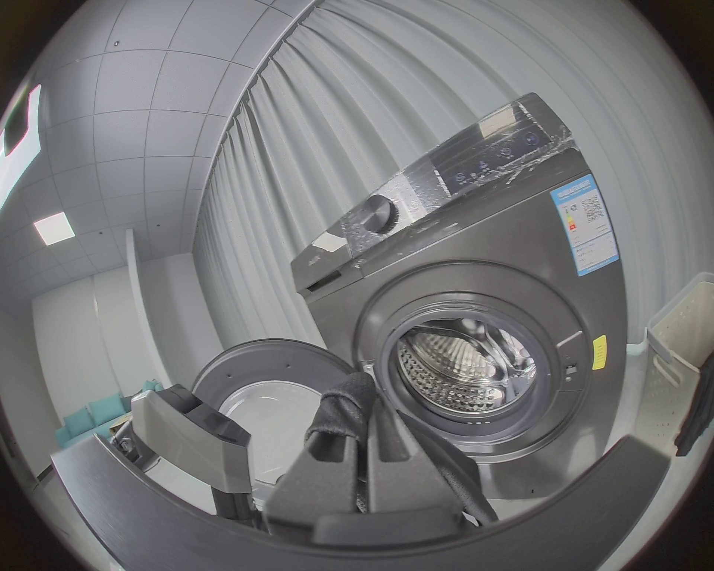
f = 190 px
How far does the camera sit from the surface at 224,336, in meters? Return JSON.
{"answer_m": 3.035}
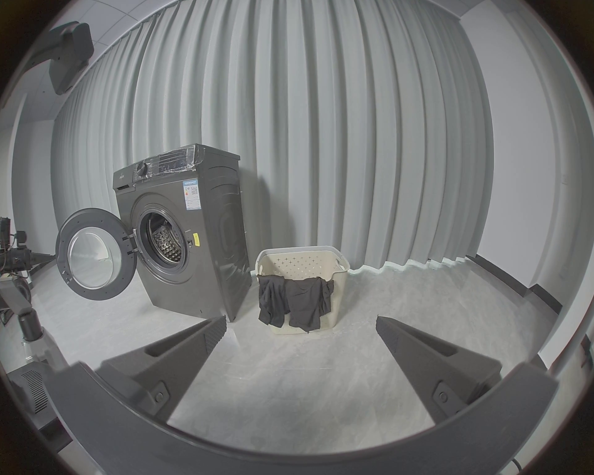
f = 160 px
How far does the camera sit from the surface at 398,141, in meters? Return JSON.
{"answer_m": 0.869}
